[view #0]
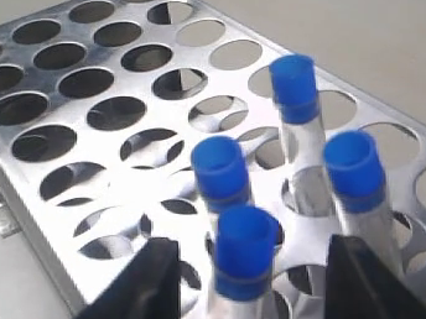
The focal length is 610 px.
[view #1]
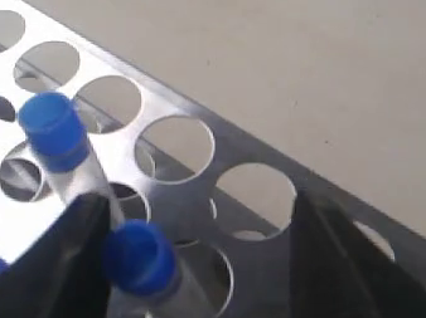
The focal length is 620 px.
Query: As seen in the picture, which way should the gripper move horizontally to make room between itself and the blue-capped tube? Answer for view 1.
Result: right
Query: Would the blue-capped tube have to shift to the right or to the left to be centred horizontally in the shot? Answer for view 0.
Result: left
